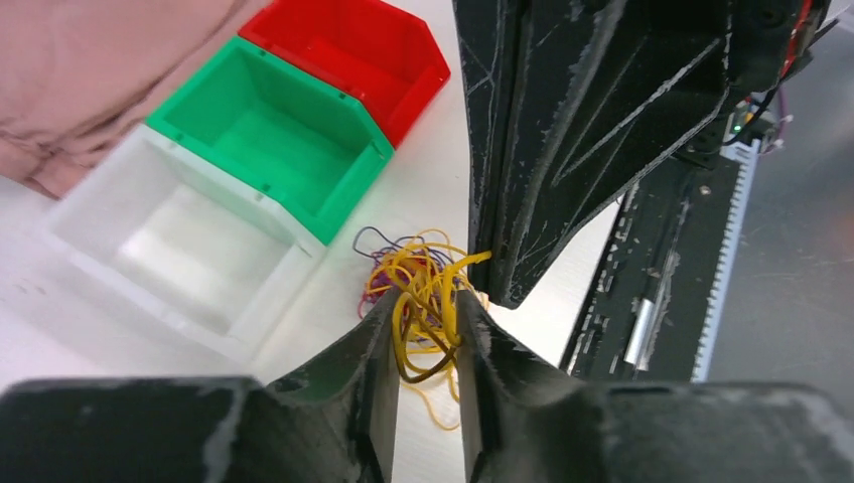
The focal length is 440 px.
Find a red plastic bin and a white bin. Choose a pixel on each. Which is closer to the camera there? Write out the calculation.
Red plastic bin: at (357, 42), depth ≈ 49.0 cm
White bin: at (199, 249), depth ≈ 40.9 cm
Compare the depths: 40.9 < 49.0
Closer to the camera: white bin
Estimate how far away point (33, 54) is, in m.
0.42
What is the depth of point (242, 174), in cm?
35.7
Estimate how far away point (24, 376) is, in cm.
35.5
